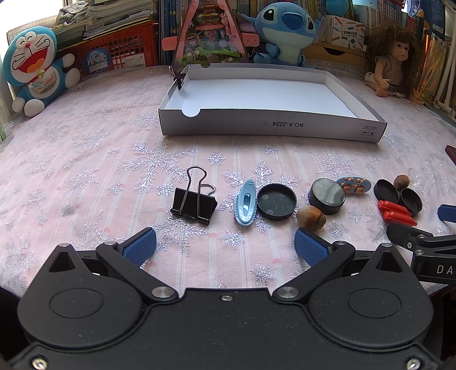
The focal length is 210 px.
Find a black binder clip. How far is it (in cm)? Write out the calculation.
Location: (190, 204)
Edges: (177, 187), (215, 199)
Size in the image = sqrt((215 - 177)^2 + (199 - 187)^2) = 40 px
Real size: about 3.2 cm
Depth = focal length * real size / size in the image = 210 * 3.2 / 40 = 16.8 cm
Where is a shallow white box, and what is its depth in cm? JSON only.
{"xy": [228, 98], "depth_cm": 32.3}
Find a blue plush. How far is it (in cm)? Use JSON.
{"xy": [285, 26], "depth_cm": 36.3}
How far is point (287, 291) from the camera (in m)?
0.060
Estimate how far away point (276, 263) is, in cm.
13.7
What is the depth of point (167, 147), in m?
0.231
